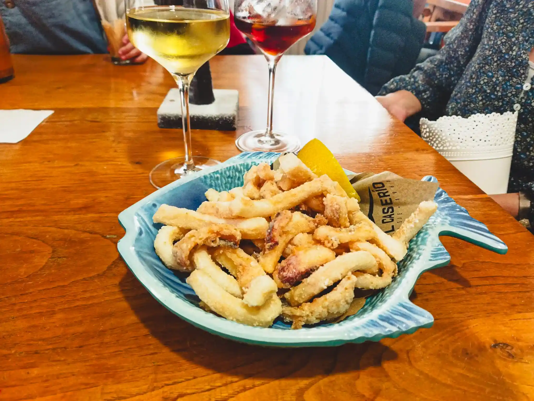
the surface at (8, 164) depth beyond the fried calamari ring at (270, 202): 21.1 cm
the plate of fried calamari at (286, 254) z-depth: 44.4 cm
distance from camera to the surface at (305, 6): 69.4 cm
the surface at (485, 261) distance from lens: 52.7 cm
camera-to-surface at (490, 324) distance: 45.2 cm
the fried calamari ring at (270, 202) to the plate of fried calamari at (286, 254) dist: 4.8 cm
